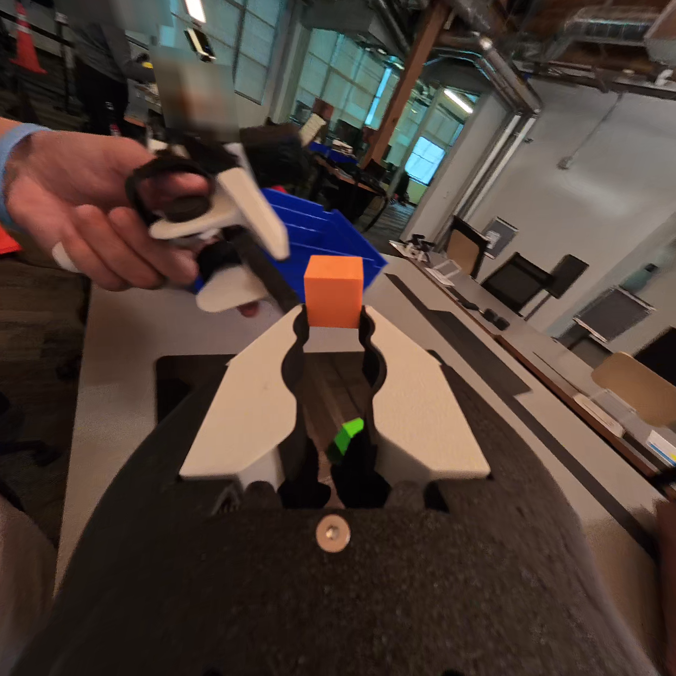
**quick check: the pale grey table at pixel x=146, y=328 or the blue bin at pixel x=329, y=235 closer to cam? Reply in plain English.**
It's the pale grey table.

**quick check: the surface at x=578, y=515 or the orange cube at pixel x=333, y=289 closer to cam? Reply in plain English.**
It's the orange cube at pixel x=333, y=289.

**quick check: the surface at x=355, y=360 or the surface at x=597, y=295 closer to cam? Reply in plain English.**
It's the surface at x=355, y=360.

